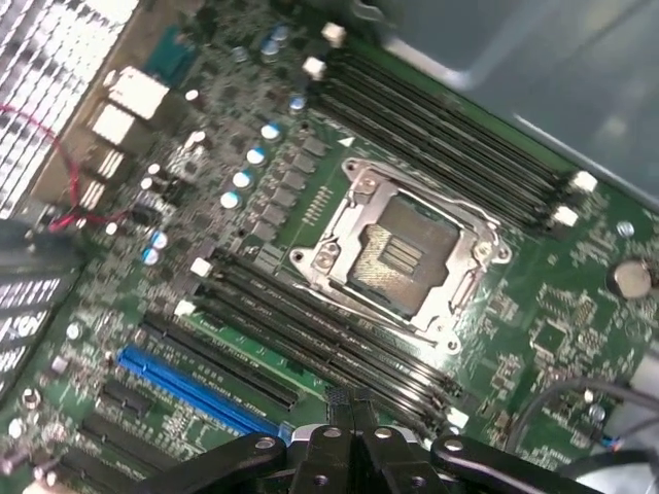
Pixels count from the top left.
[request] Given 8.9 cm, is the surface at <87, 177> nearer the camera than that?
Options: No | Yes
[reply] No
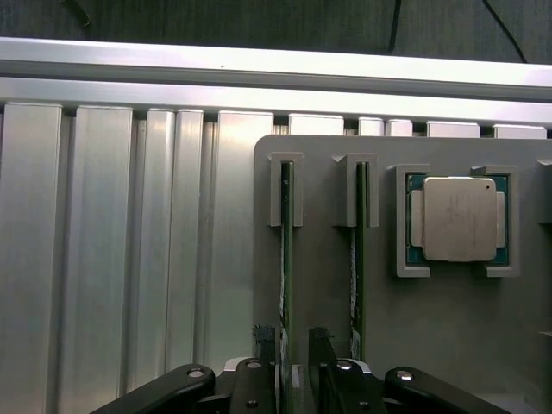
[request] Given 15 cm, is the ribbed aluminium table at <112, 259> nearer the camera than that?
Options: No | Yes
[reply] No
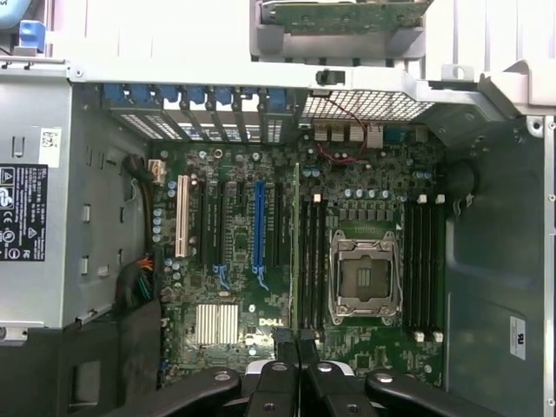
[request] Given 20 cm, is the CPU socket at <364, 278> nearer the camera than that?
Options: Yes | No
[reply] No
